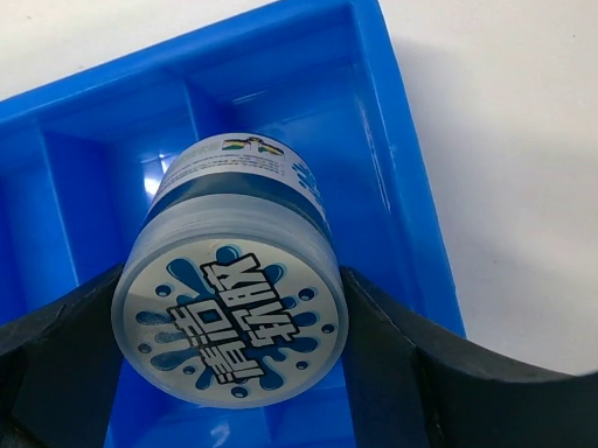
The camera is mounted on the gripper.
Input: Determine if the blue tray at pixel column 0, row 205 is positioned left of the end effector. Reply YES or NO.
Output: YES
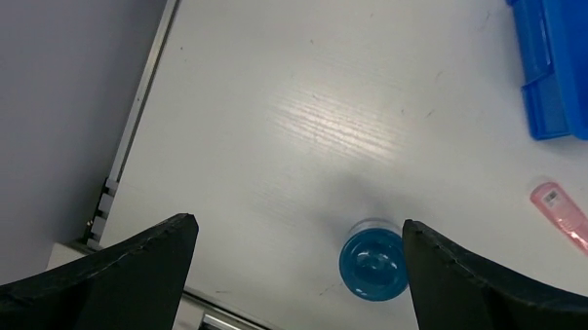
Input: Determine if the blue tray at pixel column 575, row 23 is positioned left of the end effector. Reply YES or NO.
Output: NO
